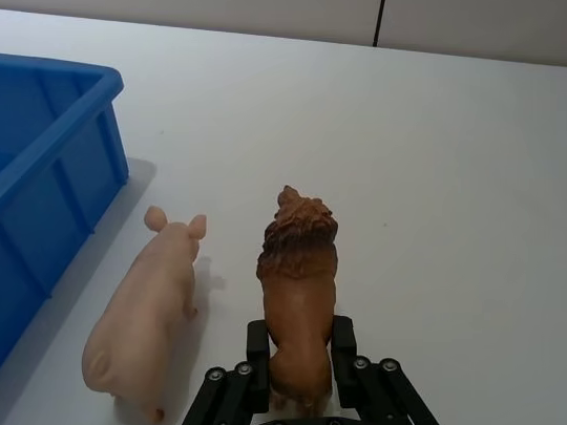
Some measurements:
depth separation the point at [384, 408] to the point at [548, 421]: 2.2in
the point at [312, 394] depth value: 5.8in
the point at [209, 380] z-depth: 5.5in
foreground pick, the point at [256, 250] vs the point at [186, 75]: The point at [256, 250]
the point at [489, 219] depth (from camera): 10.9in
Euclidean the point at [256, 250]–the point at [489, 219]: 6.3in
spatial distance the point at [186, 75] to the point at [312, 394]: 13.3in
